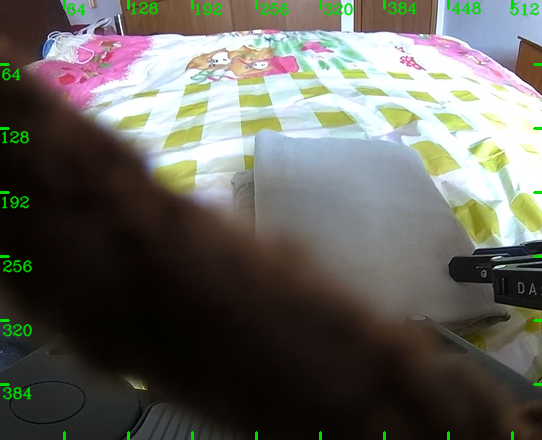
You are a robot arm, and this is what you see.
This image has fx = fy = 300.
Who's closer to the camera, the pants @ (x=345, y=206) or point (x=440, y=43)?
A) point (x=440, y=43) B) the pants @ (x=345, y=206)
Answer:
B
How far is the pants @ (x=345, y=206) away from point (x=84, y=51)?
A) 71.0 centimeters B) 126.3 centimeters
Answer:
B
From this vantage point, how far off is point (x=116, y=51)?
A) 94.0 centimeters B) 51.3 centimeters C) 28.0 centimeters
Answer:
A
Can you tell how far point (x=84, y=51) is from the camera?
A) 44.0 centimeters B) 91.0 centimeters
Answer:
B
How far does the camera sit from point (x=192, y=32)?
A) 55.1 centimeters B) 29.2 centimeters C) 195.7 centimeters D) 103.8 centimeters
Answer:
C
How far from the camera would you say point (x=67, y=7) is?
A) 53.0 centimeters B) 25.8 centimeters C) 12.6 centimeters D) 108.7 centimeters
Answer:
D
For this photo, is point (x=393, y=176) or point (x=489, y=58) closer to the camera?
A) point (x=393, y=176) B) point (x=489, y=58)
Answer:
A
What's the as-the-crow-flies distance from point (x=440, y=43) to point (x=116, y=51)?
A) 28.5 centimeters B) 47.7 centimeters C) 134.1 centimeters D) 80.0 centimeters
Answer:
C
